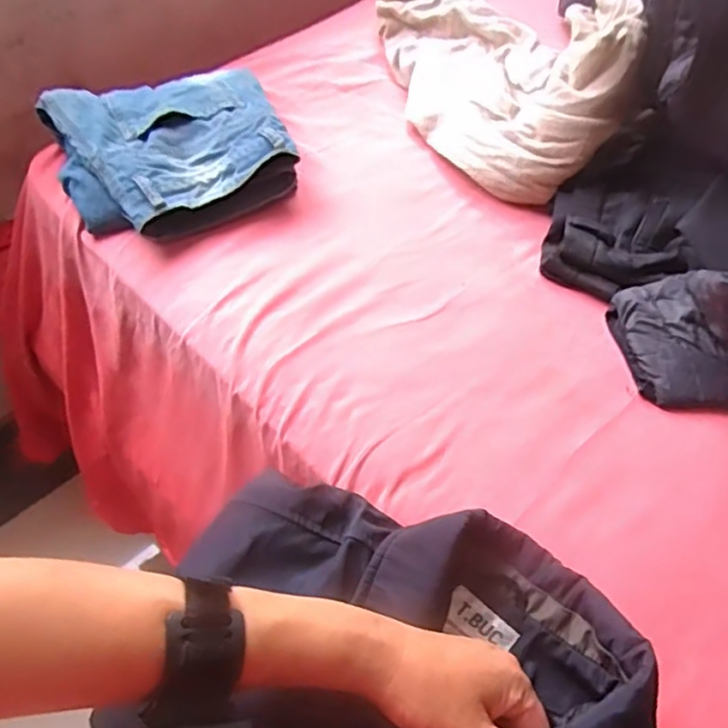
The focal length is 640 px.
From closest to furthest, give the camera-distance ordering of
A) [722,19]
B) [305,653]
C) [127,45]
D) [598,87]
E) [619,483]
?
[305,653]
[619,483]
[722,19]
[598,87]
[127,45]

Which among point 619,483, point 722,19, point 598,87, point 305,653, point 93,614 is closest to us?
point 93,614

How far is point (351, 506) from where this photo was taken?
430 millimetres

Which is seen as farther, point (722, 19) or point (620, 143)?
point (620, 143)

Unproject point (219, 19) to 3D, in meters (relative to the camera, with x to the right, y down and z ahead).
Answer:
(-0.221, -0.517, 1.054)

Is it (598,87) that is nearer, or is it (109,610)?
(109,610)

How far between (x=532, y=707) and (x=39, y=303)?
0.778m

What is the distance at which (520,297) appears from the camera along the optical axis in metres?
0.694

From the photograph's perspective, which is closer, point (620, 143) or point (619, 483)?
point (619, 483)

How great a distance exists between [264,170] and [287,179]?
31 mm

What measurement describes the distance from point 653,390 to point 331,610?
1.447ft

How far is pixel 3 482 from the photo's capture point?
1.138 meters

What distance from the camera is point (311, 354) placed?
0.646 metres

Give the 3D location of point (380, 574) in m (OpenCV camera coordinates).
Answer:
(0.010, 0.133, 0.393)

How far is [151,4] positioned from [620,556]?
0.952m

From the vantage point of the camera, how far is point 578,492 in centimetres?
56.2

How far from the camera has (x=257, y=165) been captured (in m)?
0.732

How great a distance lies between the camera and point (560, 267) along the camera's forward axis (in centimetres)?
71.1

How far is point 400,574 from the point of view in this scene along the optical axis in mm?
393

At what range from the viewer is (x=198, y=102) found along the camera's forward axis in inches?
30.58

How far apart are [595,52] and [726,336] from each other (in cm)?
33.0

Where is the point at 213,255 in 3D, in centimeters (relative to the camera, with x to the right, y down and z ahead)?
(-16.5, -11.5, 72.2)

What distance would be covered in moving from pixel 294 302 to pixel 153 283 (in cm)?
15.2
